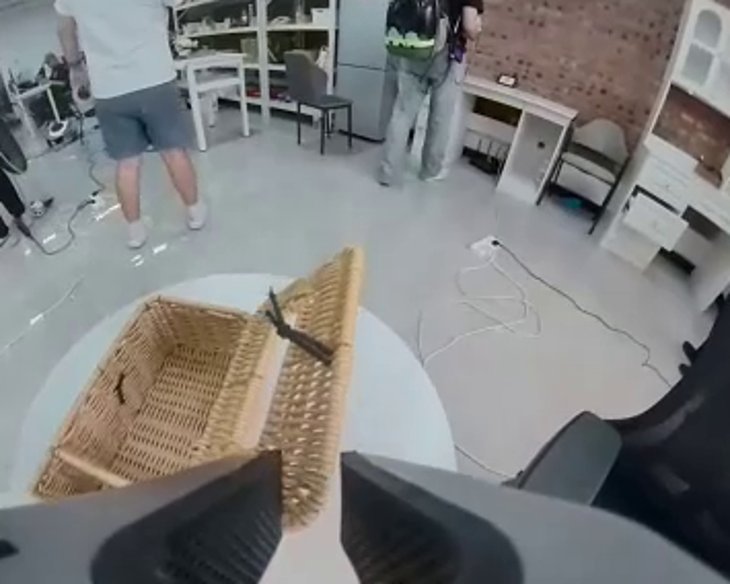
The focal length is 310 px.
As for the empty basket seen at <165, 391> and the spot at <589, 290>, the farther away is the spot at <589, 290>.
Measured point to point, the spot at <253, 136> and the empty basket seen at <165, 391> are 10 ft apart.
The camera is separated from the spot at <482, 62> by 8 ft.
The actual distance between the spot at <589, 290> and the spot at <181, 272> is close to 7 ft.
